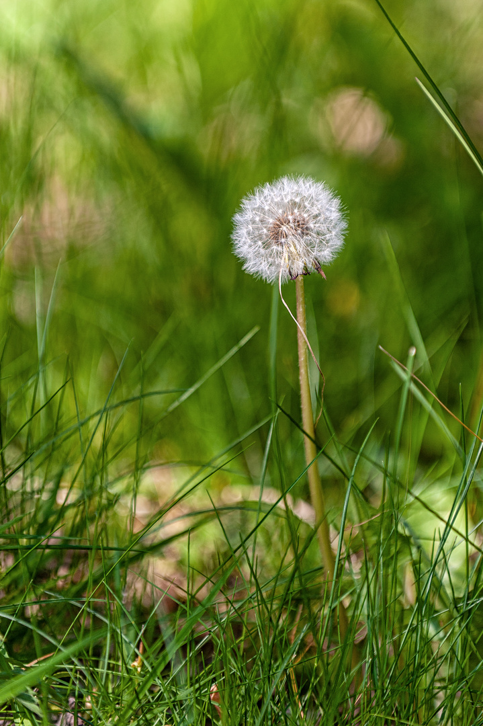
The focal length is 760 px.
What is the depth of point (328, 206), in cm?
27.1
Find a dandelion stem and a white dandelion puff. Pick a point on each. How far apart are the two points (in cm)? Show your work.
Dandelion stem: pixel (312, 453), depth: about 26.2 cm
White dandelion puff: pixel (288, 228), depth: about 26.6 cm
Offset across the image: about 7.9 cm
Depth offset = 26.6 - 26.2 = 0.4 cm
Distance = sqrt(offset across the image^2 + depth offset^2) = sqrt(7.9^2 + 0.4^2) = 7.9 cm
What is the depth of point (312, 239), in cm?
26.5
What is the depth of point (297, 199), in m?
0.270
